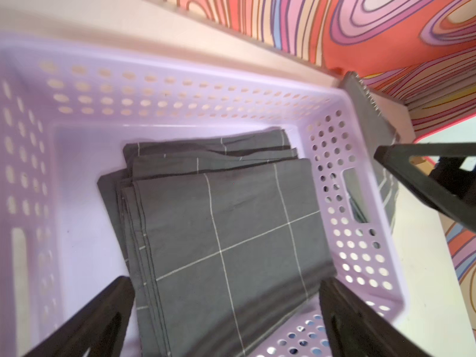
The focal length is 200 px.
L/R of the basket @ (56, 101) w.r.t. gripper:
left
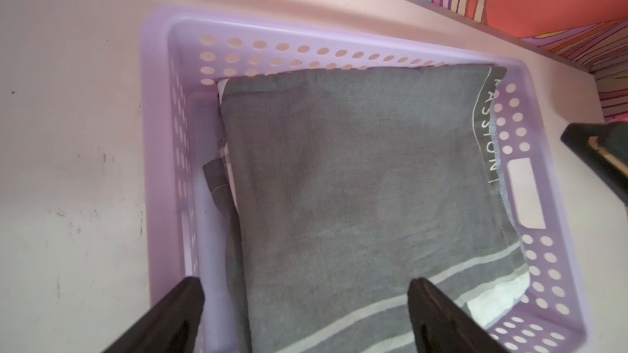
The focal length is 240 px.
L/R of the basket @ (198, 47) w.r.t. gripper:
left
